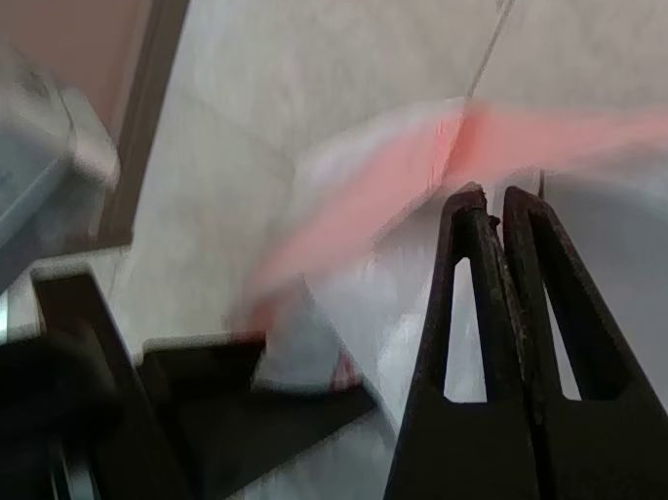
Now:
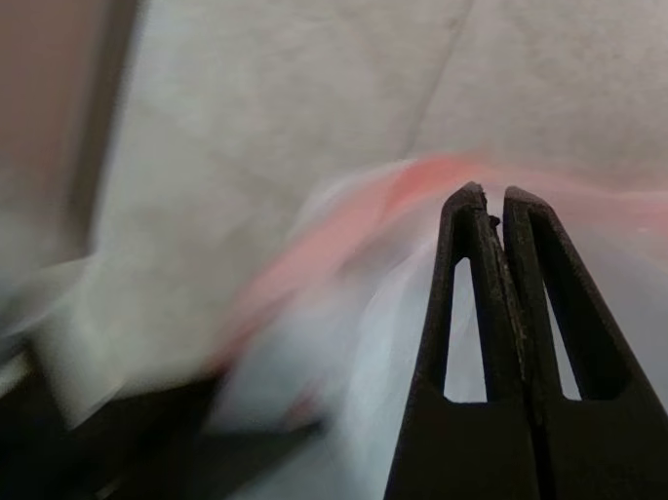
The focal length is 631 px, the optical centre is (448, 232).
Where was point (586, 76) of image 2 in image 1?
[645, 52]
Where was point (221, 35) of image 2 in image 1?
[266, 21]
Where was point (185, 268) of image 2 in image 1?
[224, 259]
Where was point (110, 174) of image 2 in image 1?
[152, 165]
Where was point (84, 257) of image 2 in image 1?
[121, 250]
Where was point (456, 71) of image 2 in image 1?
[506, 51]
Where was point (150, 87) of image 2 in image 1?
[194, 76]
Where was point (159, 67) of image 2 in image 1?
[204, 56]
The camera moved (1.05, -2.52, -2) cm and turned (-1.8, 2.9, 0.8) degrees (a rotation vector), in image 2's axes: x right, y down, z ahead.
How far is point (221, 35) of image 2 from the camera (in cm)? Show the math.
Match in image 1: (266, 21)
Lens distortion: small
Corrected for the turn = (266, 21) rotated by (1.8, -2.9, -0.8) degrees = (225, -2)
Parallax in y = -2 - 35 = -37 px
Pixels from centre = -2 - 232 = -234 px
Depth = (focal length * move down - pixels from centre * move ahead) / parallax = (631 * (-2.52) - (-234) * (-2)) / (-37) = (-1590.12 - 468) / (-37) = -2058.12 / (-37) = 55.6 cm
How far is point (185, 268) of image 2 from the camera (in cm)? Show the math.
Match in image 1: (224, 259)
Lens distortion: small
Corrected for the turn = (224, 259) rotated by (1.8, -2.9, -0.8) degrees = (188, 243)
Parallax in y = 243 - 268 = -25 px
Pixels from centre = 243 - 232 = 11 px
Depth = (focal length * move down - pixels from centre * move ahead) / parallax = (631 * (-2.52) - 11 * (-2)) / (-25) = (-1590.12 - (-22)) / (-25) = -1568.12 / (-25) = 62.7 cm
